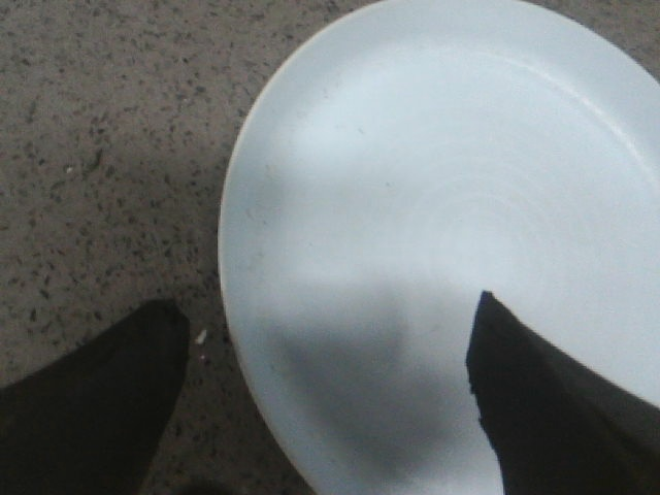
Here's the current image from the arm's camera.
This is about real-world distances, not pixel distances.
Input: How far apart, point to point, are pixel column 452, row 234 and pixel column 299, row 41? Answer in a sentence.
Output: It's about 0.093 metres.
Input: Which is further into the scene, pixel column 299, row 41 or pixel column 279, row 142? Answer in a sentence.
Output: Pixel column 299, row 41 is further.
Input: Measure how far pixel column 416, row 31 and pixel column 132, row 17 are from each other. Tell me briefly.
Output: approx 0.102 metres
Input: What's the depth to pixel column 416, row 31? Answer in a sentence.
Output: I'd estimate 0.185 metres.
